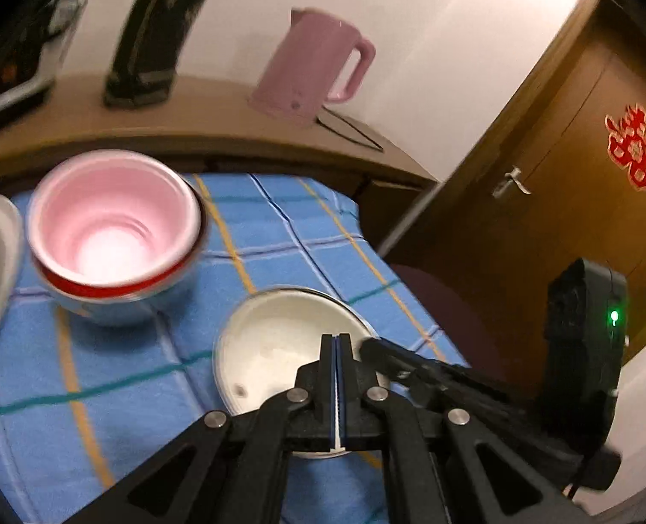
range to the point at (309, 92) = 41.3cm
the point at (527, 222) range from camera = 72.6cm
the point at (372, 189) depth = 56.9cm
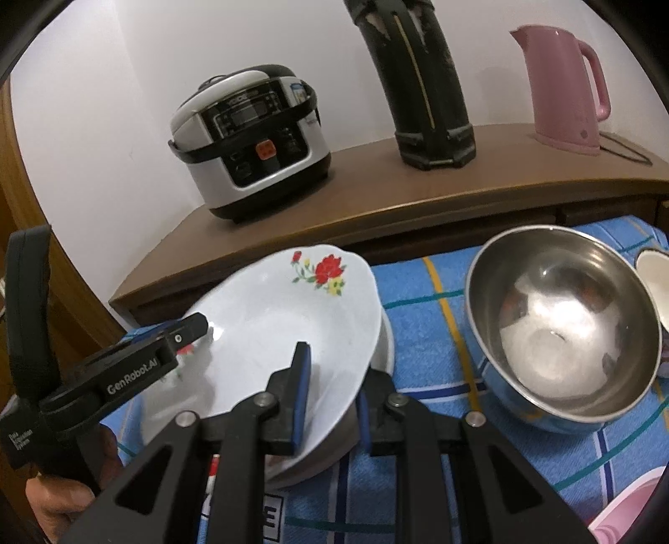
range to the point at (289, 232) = 25.8cm
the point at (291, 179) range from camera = 30.4cm
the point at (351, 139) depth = 53.4cm
